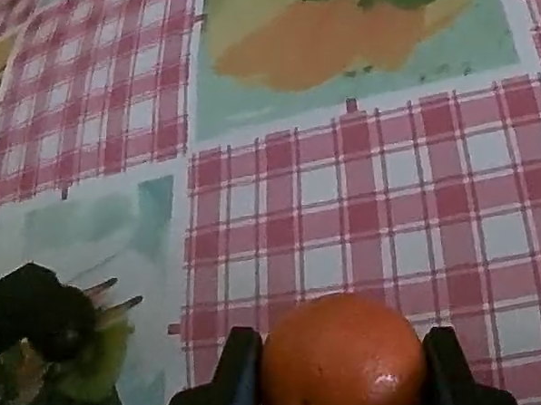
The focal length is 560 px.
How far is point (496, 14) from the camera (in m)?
0.171
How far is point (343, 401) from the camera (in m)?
0.101
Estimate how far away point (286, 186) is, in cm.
17.4
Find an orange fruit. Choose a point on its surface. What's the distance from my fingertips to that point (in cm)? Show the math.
Where the fingertips would meet: at (340, 353), depth ~ 12.9 cm
Orange fruit: at (340, 377), depth ~ 10.1 cm
Forward = object depth - fingertip depth = 10.1 - 12.9 = -2.8 cm
Right of the fingertips ~ 0.0 cm
Down from the fingertips ~ -0.3 cm
Distance = sqrt(forward**2 + right**2 + down**2) = sqrt((-2.8)**2 + 0.0**2 + (-0.3)**2) = 2.8 cm
